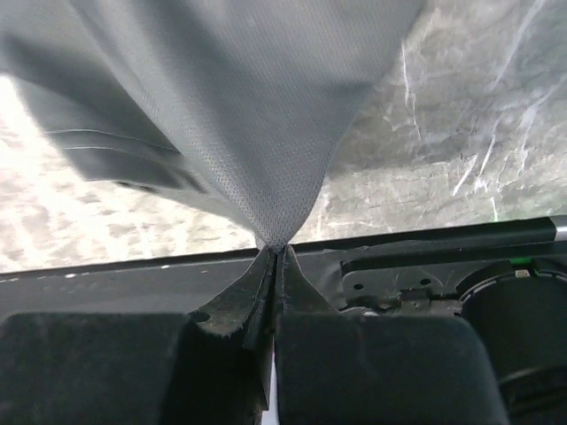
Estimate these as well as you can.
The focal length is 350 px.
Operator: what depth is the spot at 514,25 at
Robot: 0.128 metres.
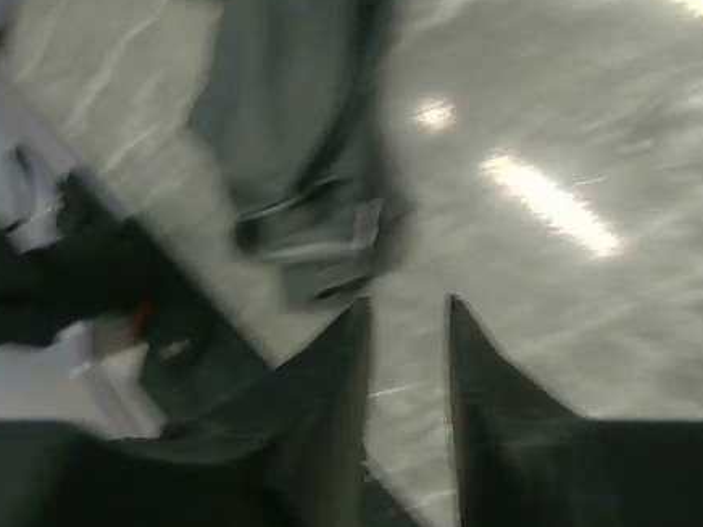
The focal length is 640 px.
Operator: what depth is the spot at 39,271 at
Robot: 0.458 metres.
